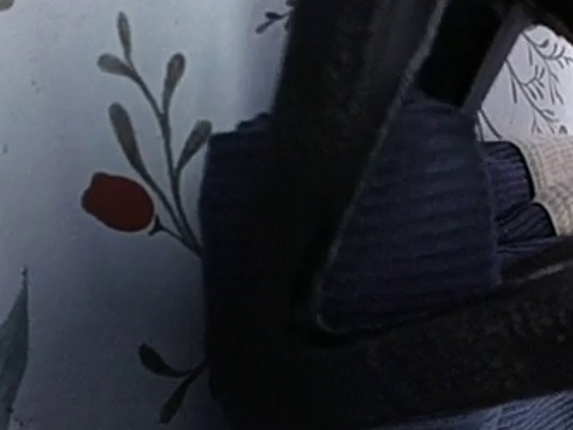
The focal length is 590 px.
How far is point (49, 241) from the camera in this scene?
70 mm

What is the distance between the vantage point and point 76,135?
0.234 feet

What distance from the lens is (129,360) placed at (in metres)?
0.079

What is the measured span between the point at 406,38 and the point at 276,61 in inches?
1.70

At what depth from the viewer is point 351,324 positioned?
6.3cm

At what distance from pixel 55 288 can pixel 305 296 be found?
0.033 metres

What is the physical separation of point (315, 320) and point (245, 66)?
0.044 meters

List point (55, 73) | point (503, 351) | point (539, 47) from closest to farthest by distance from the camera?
point (503, 351)
point (55, 73)
point (539, 47)

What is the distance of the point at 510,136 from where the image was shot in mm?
145

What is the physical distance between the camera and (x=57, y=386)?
0.235 feet

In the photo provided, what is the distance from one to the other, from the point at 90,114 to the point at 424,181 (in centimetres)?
4.3

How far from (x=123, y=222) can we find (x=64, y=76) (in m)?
0.021

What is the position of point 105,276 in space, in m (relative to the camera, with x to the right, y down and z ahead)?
(-0.024, 0.008, 0.076)

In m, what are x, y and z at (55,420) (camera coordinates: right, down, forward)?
(-0.031, 0.027, 0.071)

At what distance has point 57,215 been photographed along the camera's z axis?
0.232 ft

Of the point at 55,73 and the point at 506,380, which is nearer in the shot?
the point at 506,380

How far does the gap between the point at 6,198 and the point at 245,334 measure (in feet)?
0.109

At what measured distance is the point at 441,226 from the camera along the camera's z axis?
0.060m

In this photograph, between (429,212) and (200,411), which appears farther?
(200,411)

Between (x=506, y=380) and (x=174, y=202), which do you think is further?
(x=174, y=202)

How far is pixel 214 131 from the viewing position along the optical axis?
86mm

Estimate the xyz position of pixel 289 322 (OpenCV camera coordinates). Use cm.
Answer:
(0.0, 1.2, 6.3)

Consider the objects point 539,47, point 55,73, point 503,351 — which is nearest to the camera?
point 503,351
